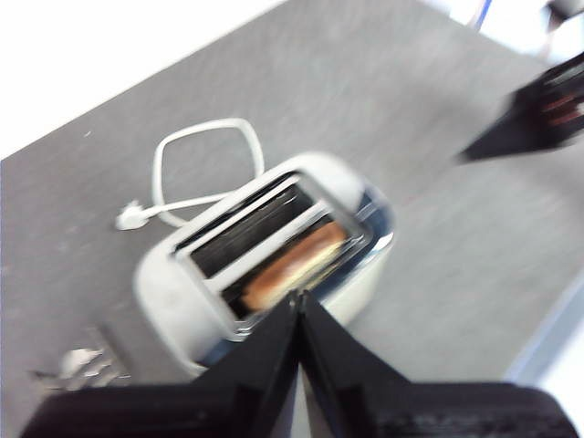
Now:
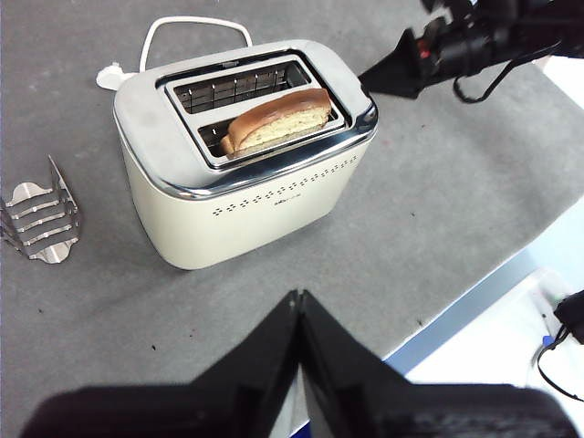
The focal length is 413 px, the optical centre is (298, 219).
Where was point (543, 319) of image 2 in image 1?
out of view
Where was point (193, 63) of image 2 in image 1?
[202, 219]
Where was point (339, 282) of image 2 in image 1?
hidden
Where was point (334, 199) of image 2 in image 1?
[371, 294]
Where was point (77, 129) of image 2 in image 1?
[112, 278]
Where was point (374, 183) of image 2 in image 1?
[408, 252]
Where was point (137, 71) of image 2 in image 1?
[155, 205]
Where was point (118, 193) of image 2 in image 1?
hidden
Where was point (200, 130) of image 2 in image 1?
[220, 293]
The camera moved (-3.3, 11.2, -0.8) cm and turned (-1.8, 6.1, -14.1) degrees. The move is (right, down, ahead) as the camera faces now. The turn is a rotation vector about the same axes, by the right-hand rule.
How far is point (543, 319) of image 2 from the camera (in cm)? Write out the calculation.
In image 1: out of view, so can't triangulate
Depth ~ 57.5 cm
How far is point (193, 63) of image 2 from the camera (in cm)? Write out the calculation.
In image 1: (202, 219)
Lens distortion: small
With the camera's turn undone = (202, 219) rotated by (1.8, -6.1, 14.1) degrees = (159, 176)
Parallax in y = 176 - 63 = 113 px
Pixels from centre = 176 - 219 = -43 px
Depth = (focal length * move down - pixels from centre * move ahead) / parallax = (413 * 11.2 - (-43) * (-0.8)) / 113 = (4625.6 - 34.4) / 113 = 4591.2 / 113 = 40.6 cm
